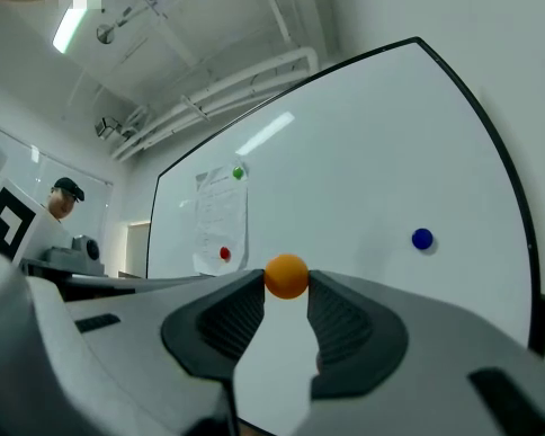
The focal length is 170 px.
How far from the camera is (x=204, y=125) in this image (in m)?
1.834

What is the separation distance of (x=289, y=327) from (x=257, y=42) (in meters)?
2.507

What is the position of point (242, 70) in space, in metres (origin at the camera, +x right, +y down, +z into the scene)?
(-0.301, -1.339, 1.206)

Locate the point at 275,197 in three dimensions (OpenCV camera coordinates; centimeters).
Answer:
(0.6, -4.2, 35.2)

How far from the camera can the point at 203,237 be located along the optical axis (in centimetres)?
47.5

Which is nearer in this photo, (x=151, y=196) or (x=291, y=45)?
(x=291, y=45)

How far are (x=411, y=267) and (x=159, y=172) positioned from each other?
2629 millimetres

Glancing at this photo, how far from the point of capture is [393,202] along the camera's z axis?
223 millimetres

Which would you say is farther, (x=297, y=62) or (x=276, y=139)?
(x=297, y=62)

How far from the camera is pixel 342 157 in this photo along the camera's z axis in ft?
0.912

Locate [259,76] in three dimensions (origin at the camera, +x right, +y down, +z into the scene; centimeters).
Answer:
(-15.7, -145.2, 139.1)

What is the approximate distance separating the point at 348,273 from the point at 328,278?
177mm

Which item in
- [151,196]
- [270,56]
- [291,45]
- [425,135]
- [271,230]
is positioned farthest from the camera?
[151,196]

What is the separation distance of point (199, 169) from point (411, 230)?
0.608 metres

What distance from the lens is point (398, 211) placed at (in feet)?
0.713

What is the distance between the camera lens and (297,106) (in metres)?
0.356

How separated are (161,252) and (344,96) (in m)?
0.807

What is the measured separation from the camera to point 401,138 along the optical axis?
0.219m

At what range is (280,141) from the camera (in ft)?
1.205

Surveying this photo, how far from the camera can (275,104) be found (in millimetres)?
402

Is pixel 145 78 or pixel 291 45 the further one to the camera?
pixel 145 78

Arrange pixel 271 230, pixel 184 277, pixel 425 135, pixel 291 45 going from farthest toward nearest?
pixel 291 45, pixel 184 277, pixel 271 230, pixel 425 135

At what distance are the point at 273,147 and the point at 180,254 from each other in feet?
1.483
